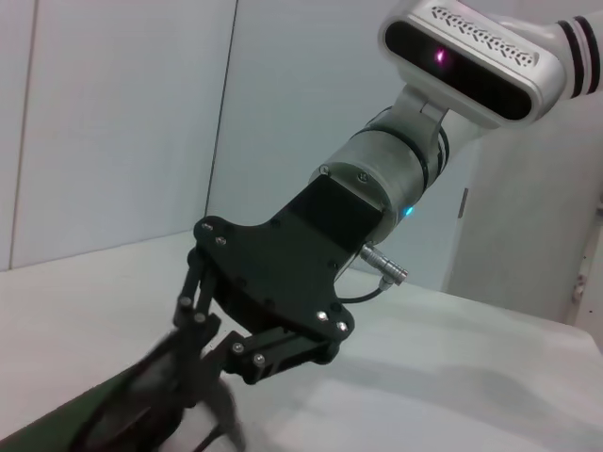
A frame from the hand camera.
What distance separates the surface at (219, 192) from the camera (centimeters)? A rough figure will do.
about 91 cm
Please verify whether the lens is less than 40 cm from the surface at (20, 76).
no
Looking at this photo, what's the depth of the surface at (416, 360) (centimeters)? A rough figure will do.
about 54 cm
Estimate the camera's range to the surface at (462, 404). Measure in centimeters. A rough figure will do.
about 47 cm
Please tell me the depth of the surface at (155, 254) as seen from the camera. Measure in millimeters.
about 728 mm
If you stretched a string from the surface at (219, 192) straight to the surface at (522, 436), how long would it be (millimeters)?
about 600 mm
